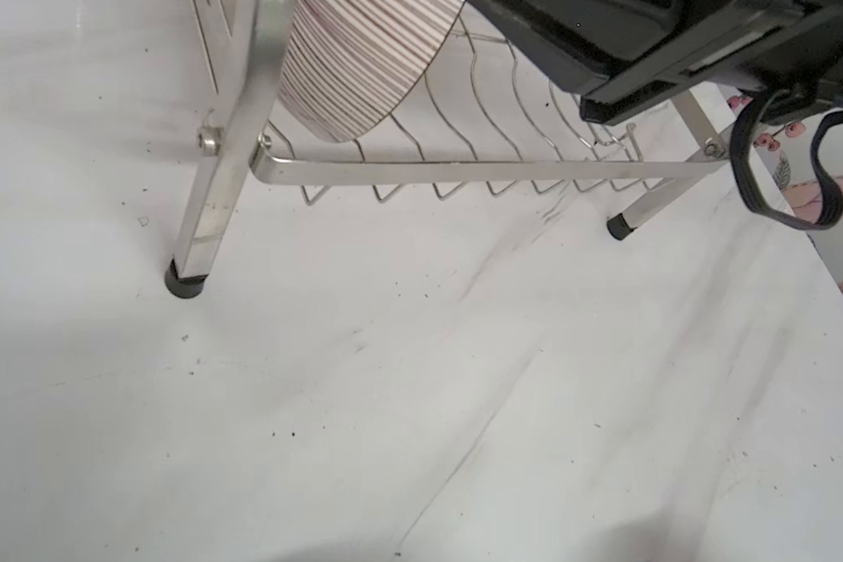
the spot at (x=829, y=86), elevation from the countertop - 7 inches.
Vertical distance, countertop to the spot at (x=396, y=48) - 5 inches.
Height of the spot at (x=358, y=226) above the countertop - 0 inches.
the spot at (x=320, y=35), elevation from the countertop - 4 inches.
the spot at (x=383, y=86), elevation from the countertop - 4 inches.
